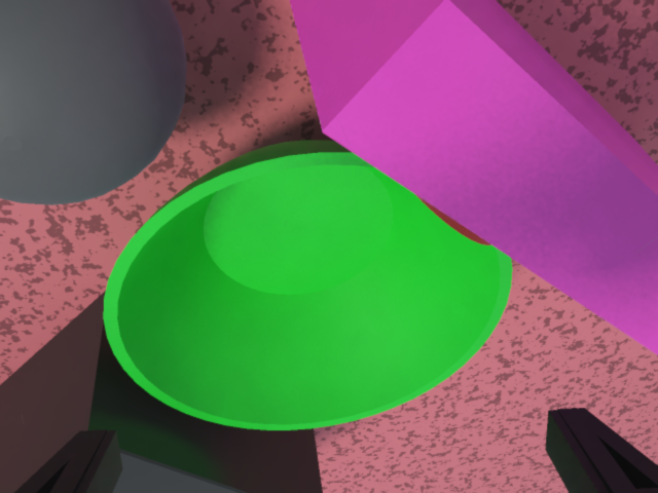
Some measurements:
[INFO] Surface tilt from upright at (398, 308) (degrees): 32
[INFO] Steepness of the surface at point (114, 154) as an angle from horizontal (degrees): 37
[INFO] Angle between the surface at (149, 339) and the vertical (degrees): 27
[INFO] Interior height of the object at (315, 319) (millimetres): 44
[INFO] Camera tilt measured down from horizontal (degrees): 46
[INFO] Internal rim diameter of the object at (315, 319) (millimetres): 121
